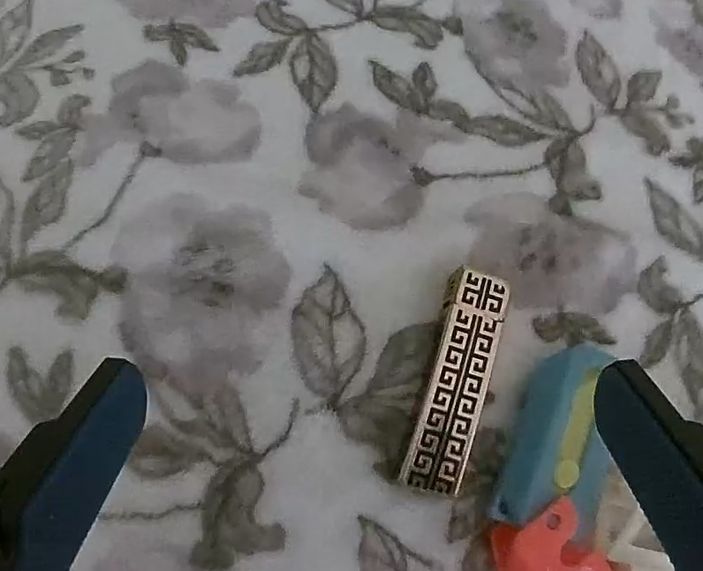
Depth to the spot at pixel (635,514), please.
15.7 centimetres
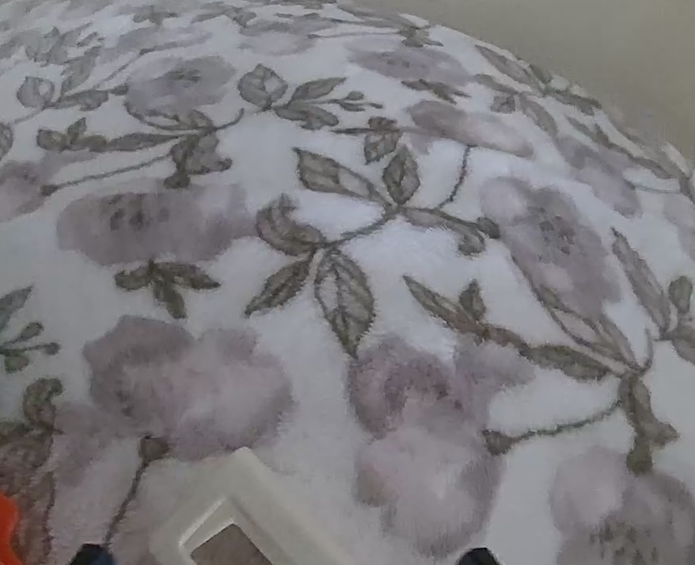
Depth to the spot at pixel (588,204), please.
22.2 centimetres
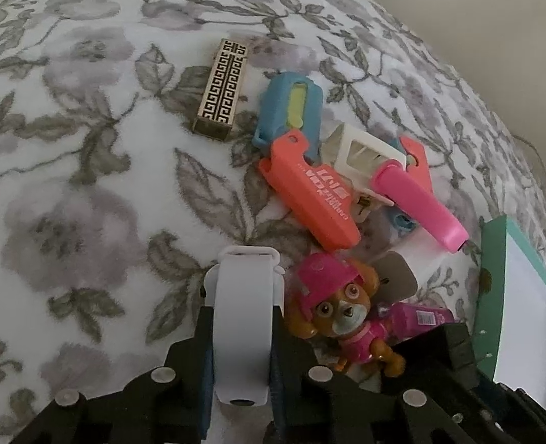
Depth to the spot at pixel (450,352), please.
12.6 centimetres
